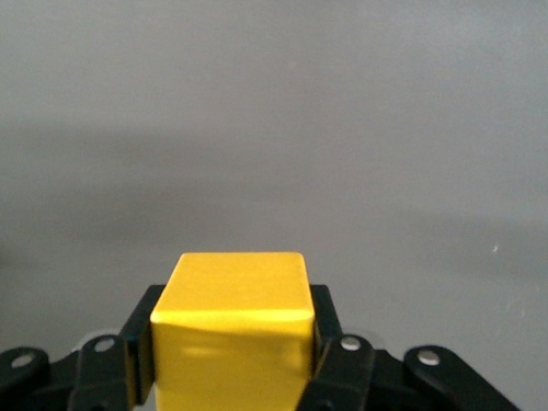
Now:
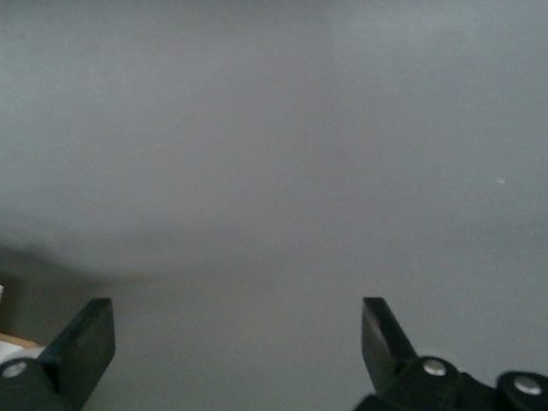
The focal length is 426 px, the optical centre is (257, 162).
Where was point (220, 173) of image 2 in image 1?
[159, 164]
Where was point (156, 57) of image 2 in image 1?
out of view
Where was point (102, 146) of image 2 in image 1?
[13, 97]
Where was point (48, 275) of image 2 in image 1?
out of view
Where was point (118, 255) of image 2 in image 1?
[18, 235]
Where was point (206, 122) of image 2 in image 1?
[152, 96]
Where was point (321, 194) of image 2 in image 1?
[279, 217]
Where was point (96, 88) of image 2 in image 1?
[15, 19]
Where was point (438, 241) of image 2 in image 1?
[406, 300]
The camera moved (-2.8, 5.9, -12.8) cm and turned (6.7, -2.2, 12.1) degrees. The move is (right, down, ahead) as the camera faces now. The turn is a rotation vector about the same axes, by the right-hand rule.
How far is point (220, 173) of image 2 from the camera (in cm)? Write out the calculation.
In image 1: (159, 164)
Lens distortion: small
With the camera's turn undone = (159, 164) rotated by (-6.7, 2.2, -12.1) degrees = (183, 232)
Parallax in y = 232 - 173 = 59 px
Pixels from centre = 232 - 162 = 70 px
Depth = (focal length * move down - pixels from centre * move ahead) / parallax = (426 * 5.9 - 70 * (-12.8)) / 59 = (2513.4 - (-896)) / 59 = 3409.4 / 59 = 57.8 cm
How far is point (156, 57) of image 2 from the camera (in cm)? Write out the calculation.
In image 1: out of view, so can't triangulate
Estimated depth ≈ 55.2 cm
